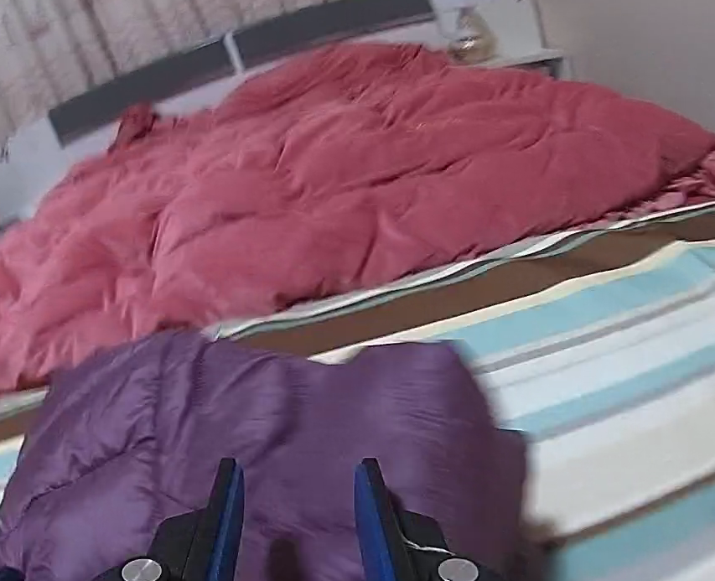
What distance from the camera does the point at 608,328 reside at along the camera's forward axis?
0.36 metres

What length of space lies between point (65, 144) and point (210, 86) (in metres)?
0.75

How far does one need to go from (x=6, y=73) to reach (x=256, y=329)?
2.44m

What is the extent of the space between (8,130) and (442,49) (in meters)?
2.14

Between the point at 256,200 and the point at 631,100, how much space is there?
0.67 m

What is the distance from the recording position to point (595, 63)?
1.96 metres

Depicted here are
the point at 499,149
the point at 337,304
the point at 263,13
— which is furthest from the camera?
the point at 263,13

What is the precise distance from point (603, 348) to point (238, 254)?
18.40 inches

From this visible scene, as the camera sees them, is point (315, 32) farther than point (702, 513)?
Yes

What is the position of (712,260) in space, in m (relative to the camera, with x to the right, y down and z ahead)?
(0.329, -0.038, 0.396)

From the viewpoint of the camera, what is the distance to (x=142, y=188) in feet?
3.82

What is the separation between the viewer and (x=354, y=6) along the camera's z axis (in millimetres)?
2107

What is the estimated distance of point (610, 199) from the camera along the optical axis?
2.108 ft

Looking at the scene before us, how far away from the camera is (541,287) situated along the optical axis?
42.6 cm

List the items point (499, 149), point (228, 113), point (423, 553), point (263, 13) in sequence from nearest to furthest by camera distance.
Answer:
point (423, 553), point (499, 149), point (228, 113), point (263, 13)

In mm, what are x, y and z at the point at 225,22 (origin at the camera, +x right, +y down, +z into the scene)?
(-554, -1232, 2072)

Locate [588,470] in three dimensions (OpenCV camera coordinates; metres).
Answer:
(0.136, 0.099, 0.265)

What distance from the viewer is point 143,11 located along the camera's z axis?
6.442 feet

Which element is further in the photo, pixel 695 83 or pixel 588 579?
pixel 695 83

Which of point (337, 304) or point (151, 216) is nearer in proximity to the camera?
point (337, 304)

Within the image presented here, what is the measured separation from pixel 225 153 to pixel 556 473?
1.12 metres

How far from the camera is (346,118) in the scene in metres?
1.07

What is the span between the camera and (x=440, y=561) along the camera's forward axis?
0.07m
